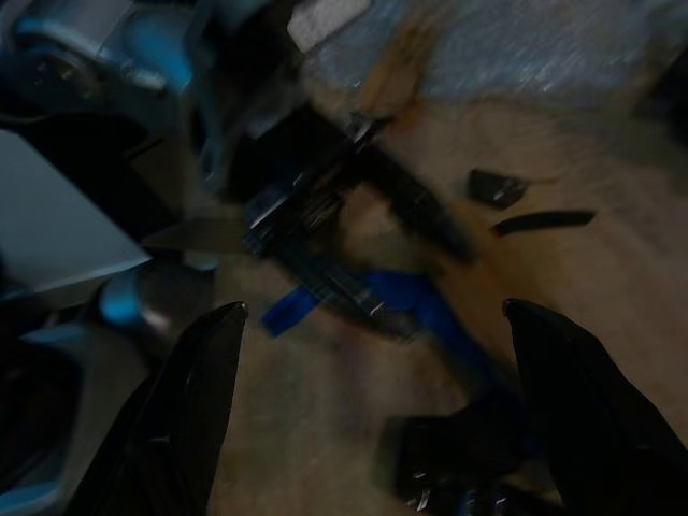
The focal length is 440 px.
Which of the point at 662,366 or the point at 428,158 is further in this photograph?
the point at 428,158

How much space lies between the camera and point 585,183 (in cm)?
24.7

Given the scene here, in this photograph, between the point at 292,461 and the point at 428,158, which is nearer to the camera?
the point at 292,461

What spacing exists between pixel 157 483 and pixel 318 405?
0.15m

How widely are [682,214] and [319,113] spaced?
7.62 inches

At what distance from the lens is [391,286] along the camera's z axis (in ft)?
0.74

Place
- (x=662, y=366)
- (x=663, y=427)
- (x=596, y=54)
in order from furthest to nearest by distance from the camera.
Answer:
(x=596, y=54) > (x=662, y=366) > (x=663, y=427)

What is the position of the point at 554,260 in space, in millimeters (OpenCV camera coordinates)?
(110, 5, 224)

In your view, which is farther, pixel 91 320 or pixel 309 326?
pixel 91 320

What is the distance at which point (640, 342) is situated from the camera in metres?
0.20

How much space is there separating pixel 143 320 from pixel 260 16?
295mm

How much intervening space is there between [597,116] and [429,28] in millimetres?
131

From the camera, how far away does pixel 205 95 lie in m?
0.16

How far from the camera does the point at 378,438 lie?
0.644ft

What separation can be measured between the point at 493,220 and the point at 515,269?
0.112 ft

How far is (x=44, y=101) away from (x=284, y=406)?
0.19 metres

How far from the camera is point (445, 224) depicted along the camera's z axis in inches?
8.01

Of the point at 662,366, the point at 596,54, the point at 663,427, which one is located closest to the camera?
the point at 663,427

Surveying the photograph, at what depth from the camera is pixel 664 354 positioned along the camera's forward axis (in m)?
0.19

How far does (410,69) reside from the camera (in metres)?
0.31

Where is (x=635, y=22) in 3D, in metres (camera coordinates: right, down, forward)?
(0.183, -0.142, 0.270)

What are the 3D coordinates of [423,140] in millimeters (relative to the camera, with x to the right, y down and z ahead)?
(54, -73, 289)

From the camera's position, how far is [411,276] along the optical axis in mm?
230
